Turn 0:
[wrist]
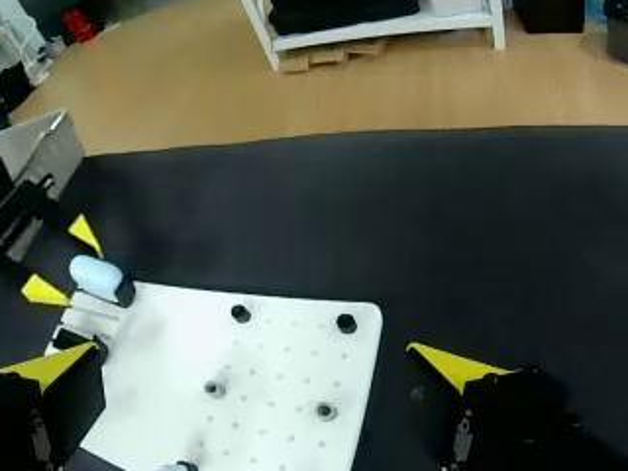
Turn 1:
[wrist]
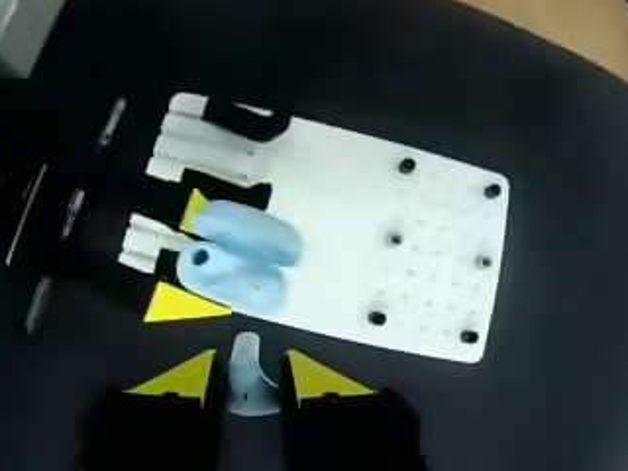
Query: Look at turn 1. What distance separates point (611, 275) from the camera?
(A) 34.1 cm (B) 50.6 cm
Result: (A) 34.1 cm
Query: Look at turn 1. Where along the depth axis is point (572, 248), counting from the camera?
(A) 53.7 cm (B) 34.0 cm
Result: (B) 34.0 cm
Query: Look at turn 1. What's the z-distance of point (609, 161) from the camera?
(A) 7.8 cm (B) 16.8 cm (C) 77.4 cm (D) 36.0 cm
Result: (D) 36.0 cm
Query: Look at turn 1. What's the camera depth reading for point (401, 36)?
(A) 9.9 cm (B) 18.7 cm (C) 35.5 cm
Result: (C) 35.5 cm
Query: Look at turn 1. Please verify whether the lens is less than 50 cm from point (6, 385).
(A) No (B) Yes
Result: (B) Yes
